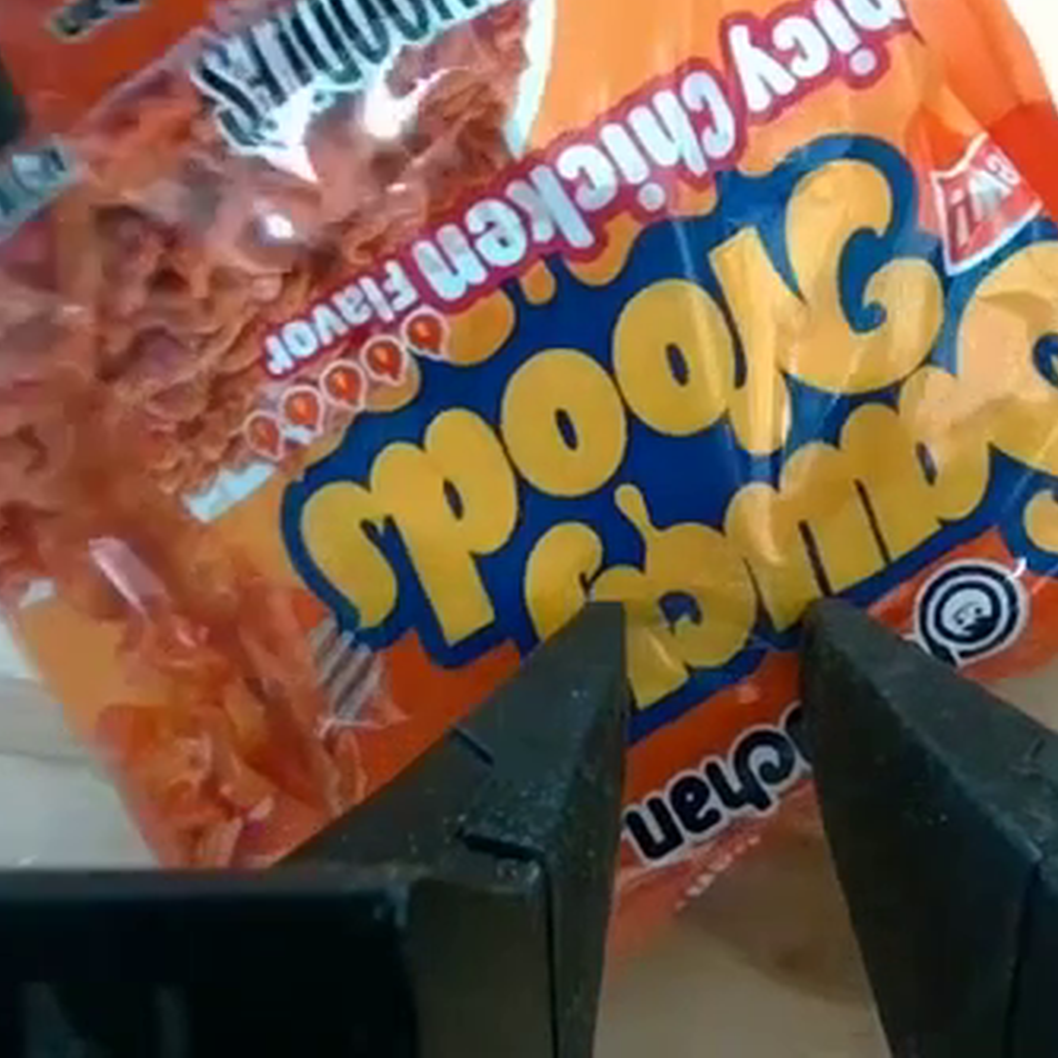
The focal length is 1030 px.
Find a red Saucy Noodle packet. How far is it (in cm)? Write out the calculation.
Pixel: (571, 270)
Edge pixels: (59, 692), (1014, 29)
Size in the image = sqrt((1014 - 59)^2 + (692 - 29)^2) = 1163 px
Physical size ≈ 13.0 cm
Depth = focal length * physical size / size in the image = 1030 * 13.0 / 1163 = 11.5 cm
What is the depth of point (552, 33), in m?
0.112
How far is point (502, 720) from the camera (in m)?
0.077
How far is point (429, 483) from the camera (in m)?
0.111
